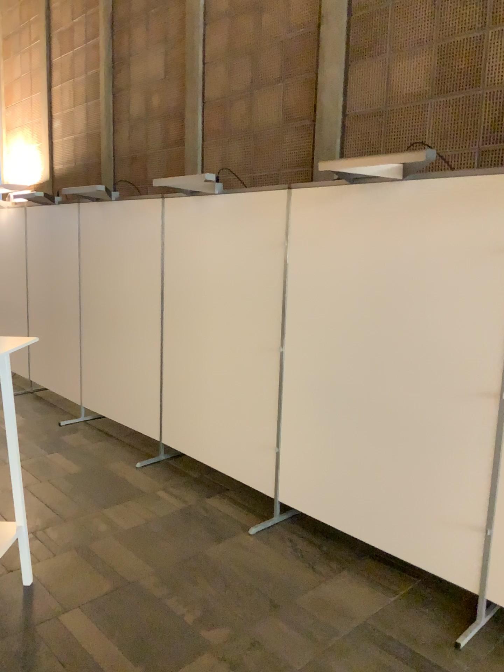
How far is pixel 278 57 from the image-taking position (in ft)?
11.0

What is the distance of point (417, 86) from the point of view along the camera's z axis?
270 centimetres

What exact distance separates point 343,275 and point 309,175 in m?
0.75

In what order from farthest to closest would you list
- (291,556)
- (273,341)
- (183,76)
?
(183,76) > (273,341) > (291,556)

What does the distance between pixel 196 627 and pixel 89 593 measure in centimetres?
56

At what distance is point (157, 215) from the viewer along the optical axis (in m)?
4.00

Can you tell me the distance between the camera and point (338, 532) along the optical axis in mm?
3039

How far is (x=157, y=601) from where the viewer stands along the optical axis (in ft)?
8.30

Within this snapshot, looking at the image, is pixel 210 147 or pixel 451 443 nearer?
pixel 451 443

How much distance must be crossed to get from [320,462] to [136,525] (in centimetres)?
112

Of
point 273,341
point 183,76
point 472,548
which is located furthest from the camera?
point 183,76

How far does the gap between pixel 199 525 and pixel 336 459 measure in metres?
0.91

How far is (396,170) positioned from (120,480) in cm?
268

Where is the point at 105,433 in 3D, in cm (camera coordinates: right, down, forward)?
(-123, 88, 469)

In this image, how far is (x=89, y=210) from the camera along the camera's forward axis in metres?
4.72

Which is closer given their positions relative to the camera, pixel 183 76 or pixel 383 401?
pixel 383 401

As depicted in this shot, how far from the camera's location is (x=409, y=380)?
259cm

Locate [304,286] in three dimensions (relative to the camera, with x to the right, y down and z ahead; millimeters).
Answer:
(289, -229, 3002)

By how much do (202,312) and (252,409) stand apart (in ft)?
2.42

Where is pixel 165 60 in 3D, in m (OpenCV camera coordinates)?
(-0.64, -2.01, 4.16)

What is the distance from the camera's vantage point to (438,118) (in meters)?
2.64

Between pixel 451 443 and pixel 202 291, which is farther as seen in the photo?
pixel 202 291

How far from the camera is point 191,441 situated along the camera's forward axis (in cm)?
388
